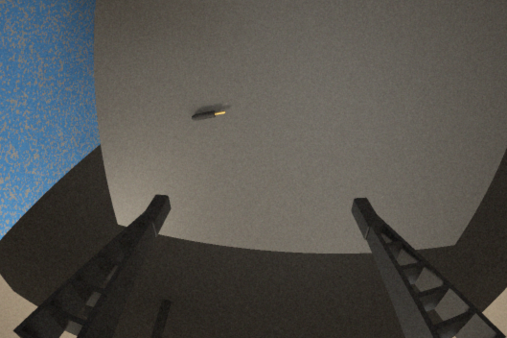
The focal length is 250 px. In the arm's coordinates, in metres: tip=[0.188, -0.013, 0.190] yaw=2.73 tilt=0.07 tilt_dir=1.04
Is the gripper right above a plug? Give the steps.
Plug: at (206, 115)
Going straight down, the gripper lands at: (264, 84)
Gap right in the picture ~ -0.089 m
Gap up in the picture ~ -0.049 m
Picture right, in the arm's axes = (cos(yaw), sin(yaw)) = (cos(2.73), sin(2.73)) = (-0.916, 0.400)
Picture up, in the arm's axes = (-sin(yaw), cos(yaw)) = (-0.400, -0.916)
Move = gap right * picture right + gap up * picture up = -0.089 * (-0.916, 0.400) + (-0.049) * (-0.400, -0.916) = (0.101, 0.009) m
Target = tip + move = (0.188, -0.013) + (0.101, 0.009) = (0.289, -0.004) m
Length of the move = sqrt(0.101**2 + 0.009**2) = 0.101 m
Lined up (within 0.02 m)? 0.101 >= 0.02, so no
